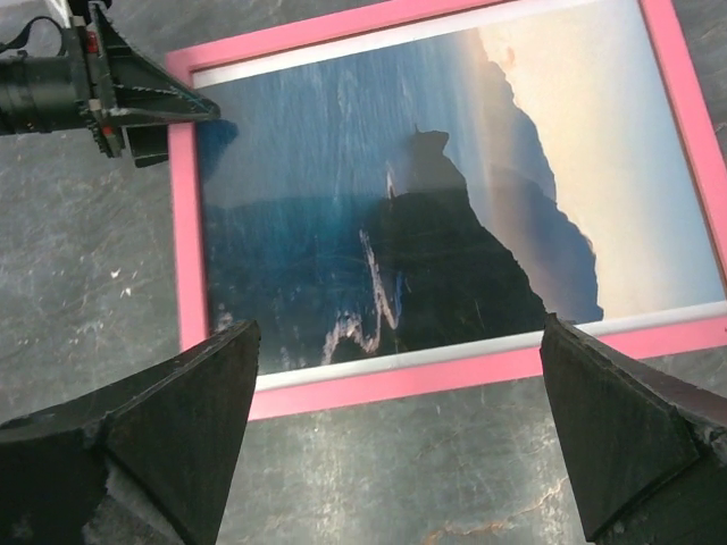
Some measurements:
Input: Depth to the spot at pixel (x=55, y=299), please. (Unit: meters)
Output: About 0.522m from the camera.
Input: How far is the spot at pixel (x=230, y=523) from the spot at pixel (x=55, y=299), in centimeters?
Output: Somewhere around 29.0cm.
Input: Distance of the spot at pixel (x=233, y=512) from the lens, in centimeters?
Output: Estimated at 42.3cm.
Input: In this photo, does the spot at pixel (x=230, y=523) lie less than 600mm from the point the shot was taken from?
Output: yes
